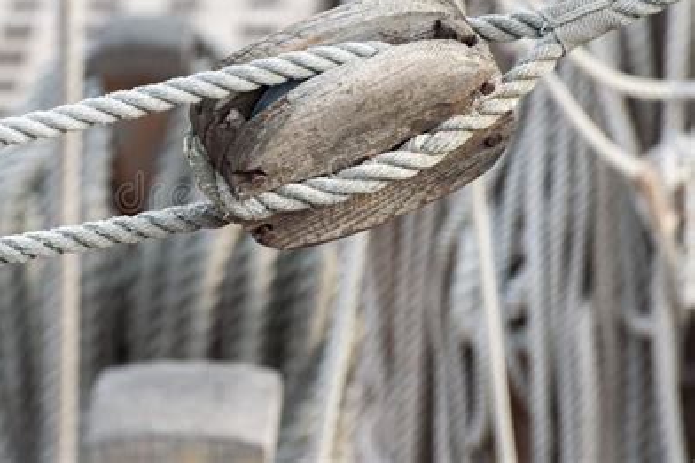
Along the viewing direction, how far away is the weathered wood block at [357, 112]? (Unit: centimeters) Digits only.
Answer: 172.0
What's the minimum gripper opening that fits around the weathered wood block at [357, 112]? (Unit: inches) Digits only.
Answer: 5.4
